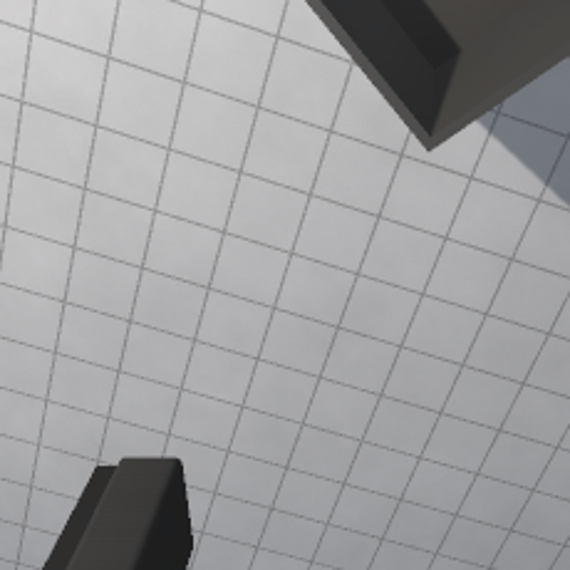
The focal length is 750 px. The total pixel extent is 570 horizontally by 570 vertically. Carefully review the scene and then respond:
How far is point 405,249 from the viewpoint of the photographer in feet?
1.257

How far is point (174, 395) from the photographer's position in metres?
0.463

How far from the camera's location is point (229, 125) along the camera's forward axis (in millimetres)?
364

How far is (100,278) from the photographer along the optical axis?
16.84 inches

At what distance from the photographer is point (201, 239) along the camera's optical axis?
403mm

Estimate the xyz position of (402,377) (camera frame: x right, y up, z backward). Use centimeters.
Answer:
(6.7, -5.1, -42.8)

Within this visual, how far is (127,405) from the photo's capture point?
47.3cm

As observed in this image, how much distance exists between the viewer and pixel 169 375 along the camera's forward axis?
45.6 cm

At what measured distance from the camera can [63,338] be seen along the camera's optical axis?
454 mm

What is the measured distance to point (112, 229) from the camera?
409mm
